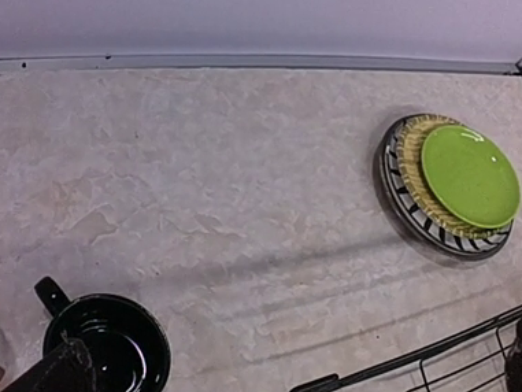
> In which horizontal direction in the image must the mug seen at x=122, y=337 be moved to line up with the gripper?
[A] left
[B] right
[B]
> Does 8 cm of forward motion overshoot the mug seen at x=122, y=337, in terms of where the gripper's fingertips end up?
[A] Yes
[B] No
[B]
